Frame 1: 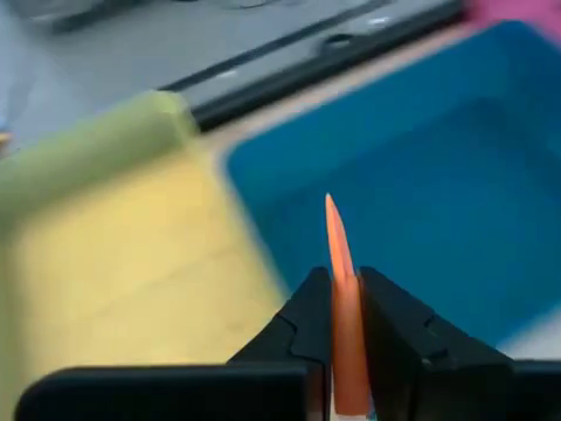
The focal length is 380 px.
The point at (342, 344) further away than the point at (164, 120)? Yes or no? No.
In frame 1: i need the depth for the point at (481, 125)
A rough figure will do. 31 cm.
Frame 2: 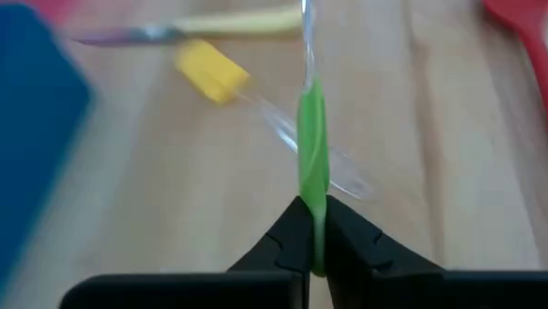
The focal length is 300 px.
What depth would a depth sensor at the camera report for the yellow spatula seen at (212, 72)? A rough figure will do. 22 cm.
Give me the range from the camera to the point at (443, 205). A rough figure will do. 16 cm.
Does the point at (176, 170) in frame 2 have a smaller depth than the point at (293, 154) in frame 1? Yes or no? Yes.
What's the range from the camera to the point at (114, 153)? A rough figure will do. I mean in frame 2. 21 cm.
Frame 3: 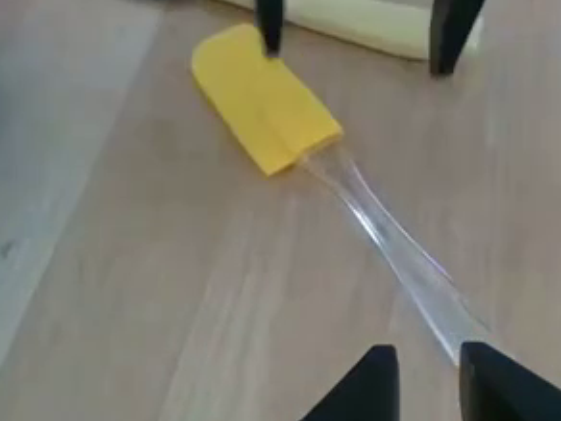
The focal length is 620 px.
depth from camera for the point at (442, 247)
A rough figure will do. 20 cm.
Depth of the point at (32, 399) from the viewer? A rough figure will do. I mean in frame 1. 4 cm.
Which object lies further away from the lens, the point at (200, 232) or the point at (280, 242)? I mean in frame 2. The point at (200, 232).
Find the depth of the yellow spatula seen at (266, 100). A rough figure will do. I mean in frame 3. 22 cm.
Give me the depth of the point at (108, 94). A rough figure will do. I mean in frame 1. 172 cm.
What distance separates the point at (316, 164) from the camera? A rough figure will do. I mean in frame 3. 22 cm.
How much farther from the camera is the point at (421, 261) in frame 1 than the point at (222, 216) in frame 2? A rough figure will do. 9 cm.
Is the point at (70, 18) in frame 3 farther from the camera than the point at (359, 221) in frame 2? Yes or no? Yes.
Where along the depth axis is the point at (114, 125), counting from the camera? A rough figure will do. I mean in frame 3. 22 cm.
